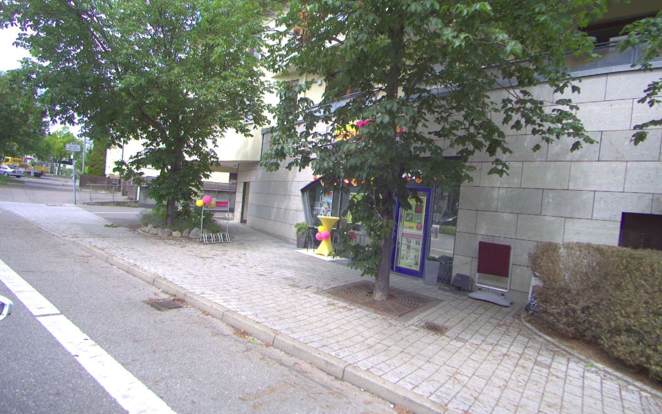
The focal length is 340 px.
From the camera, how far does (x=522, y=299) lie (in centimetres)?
681

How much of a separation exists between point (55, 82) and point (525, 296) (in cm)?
1259

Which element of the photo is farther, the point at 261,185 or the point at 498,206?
the point at 261,185

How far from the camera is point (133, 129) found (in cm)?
1044

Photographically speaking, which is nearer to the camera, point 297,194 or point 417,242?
point 417,242

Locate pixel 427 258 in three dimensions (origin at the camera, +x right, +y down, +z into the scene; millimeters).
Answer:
(2310, 992, 8322)

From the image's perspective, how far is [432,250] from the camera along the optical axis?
8246 mm

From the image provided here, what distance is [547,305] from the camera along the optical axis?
5.14m

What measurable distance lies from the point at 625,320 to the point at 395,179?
3318mm

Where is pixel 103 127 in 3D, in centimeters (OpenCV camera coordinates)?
(-659, -246, 979)

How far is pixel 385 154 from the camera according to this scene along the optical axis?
4.21m

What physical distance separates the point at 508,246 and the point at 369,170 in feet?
11.6

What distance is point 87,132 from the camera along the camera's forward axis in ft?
34.4

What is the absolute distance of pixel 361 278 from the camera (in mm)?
7736

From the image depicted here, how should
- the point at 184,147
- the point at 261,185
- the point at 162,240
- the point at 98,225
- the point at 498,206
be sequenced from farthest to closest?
the point at 261,185 > the point at 98,225 > the point at 184,147 > the point at 162,240 > the point at 498,206

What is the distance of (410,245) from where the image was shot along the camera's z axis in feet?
28.7

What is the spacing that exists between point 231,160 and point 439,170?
1290cm

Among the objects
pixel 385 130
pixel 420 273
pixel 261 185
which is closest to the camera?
pixel 385 130

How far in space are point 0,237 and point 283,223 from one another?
7.62 m

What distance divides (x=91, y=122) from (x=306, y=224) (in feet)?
23.8

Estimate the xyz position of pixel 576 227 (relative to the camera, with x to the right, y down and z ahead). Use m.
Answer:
(4.55, 0.20, 6.34)

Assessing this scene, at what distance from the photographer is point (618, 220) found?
5979 millimetres

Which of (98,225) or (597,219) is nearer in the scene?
(597,219)
